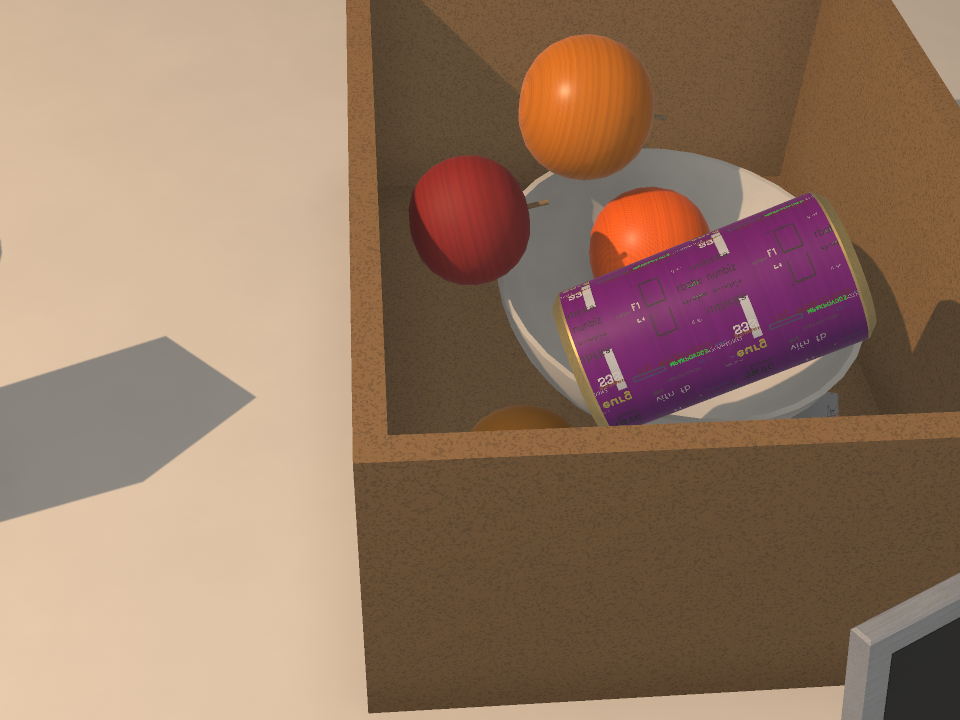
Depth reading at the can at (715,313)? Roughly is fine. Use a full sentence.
Measured from the camera, the can at (715,313) is 0.51 metres away.

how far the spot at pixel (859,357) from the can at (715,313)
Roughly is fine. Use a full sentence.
The distance from the spot at pixel (859,357) to the can at (715,313) is 0.26 metres.

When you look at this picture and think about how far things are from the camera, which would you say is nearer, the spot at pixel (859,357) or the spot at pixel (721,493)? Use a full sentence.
Between the spot at pixel (859,357) and the spot at pixel (721,493), the lens is nearest to the spot at pixel (721,493).

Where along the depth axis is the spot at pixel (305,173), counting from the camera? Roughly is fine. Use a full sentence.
The spot at pixel (305,173) is at a depth of 0.85 metres.

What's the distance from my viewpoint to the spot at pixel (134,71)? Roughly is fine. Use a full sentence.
The range from the camera to the spot at pixel (134,71) is 0.93 metres.

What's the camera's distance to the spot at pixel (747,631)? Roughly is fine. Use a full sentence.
The distance between the lens and the spot at pixel (747,631) is 0.54 metres.

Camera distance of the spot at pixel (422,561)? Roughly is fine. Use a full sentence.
In this image, the depth of the spot at pixel (422,561) is roughly 0.49 metres.

